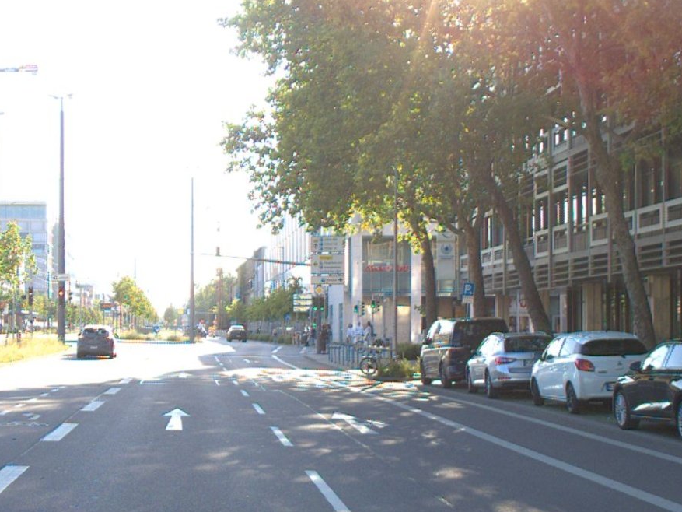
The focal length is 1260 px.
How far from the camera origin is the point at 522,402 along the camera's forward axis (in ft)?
88.6

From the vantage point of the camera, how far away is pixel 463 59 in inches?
1144

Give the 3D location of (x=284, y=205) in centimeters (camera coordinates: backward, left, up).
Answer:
(-5158, 235, 195)

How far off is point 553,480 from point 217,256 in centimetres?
6236

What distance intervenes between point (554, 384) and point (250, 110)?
29679mm

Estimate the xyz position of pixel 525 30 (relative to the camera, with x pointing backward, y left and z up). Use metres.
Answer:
(-27.69, -3.91, 4.58)

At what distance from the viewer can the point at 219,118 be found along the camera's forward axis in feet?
173

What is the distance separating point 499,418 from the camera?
22.3 metres

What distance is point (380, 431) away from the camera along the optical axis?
18711 mm

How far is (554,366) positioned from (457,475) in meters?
12.6

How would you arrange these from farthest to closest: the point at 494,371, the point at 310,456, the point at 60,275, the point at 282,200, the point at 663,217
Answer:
the point at 60,275 → the point at 282,200 → the point at 663,217 → the point at 494,371 → the point at 310,456

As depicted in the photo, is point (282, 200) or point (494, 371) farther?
point (282, 200)

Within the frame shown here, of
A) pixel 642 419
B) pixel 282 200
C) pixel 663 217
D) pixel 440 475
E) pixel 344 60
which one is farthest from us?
pixel 282 200

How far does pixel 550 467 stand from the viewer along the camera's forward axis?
14465mm

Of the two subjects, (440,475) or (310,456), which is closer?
(440,475)

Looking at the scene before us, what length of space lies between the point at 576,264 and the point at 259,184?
46.4ft

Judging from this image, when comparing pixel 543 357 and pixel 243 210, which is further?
pixel 243 210

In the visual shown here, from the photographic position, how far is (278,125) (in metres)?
45.5

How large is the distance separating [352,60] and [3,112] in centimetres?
1763

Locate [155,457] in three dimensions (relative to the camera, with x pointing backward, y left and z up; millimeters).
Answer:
(-14080, 2103, -2186)

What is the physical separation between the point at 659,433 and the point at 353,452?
613 centimetres

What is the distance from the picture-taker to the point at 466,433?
61.7 ft

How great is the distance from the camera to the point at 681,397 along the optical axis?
18.6 meters
